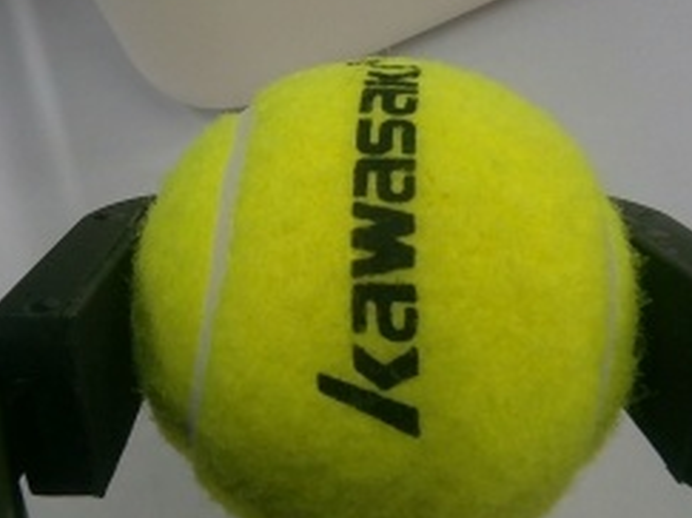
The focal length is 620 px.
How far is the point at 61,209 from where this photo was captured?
195 mm

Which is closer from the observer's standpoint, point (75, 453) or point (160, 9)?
point (75, 453)

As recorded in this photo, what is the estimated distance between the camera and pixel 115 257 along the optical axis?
0.08 metres

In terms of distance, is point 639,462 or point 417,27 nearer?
point 639,462

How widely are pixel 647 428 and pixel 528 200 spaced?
1.62 inches

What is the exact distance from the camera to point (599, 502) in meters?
0.15

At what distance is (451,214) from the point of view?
0.07m

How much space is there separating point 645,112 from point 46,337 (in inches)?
7.35

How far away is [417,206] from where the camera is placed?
67 millimetres

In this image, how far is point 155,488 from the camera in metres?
0.16

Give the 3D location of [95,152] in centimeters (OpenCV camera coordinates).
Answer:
(-8.4, -3.6, 20.4)

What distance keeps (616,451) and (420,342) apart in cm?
11.3

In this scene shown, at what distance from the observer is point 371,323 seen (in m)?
0.06

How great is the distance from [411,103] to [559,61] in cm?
15.1

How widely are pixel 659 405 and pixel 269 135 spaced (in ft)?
0.21

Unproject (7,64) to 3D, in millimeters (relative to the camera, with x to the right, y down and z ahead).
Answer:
(-127, -73, 225)

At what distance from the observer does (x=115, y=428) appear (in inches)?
3.14

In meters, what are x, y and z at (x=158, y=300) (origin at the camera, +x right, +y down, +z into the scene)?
(-0.023, 0.005, 0.075)

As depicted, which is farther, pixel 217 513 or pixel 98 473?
pixel 217 513

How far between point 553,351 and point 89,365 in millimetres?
53

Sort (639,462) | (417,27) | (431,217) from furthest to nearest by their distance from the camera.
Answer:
(417,27), (639,462), (431,217)

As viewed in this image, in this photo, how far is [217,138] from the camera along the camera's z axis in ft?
0.25

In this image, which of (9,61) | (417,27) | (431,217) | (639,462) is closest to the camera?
(431,217)
